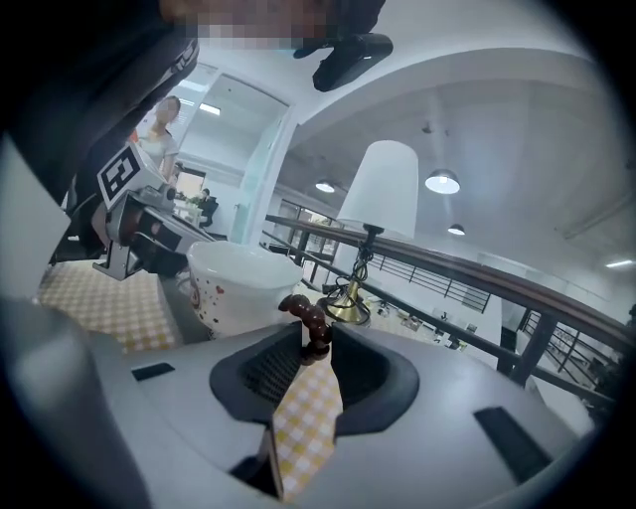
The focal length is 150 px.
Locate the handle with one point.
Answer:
[307, 319]

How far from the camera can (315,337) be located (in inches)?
3.87
